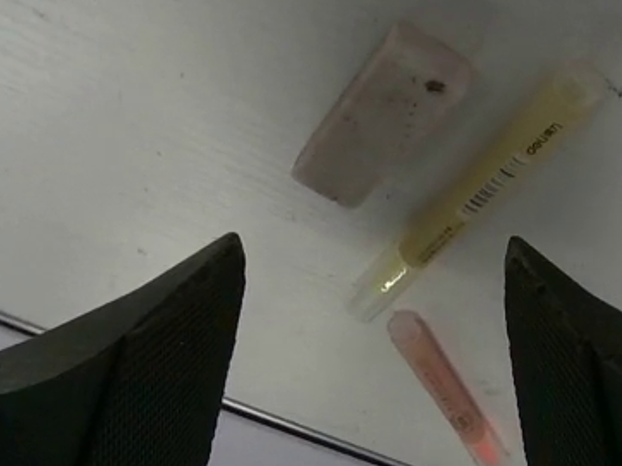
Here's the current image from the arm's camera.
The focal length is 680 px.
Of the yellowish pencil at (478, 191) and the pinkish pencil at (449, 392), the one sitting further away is the pinkish pencil.
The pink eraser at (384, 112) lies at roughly 15.3 cm from the camera.
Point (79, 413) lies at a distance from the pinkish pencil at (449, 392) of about 20.2 cm.
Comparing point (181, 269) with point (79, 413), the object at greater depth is point (181, 269).
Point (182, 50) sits 17.3 cm from the camera.
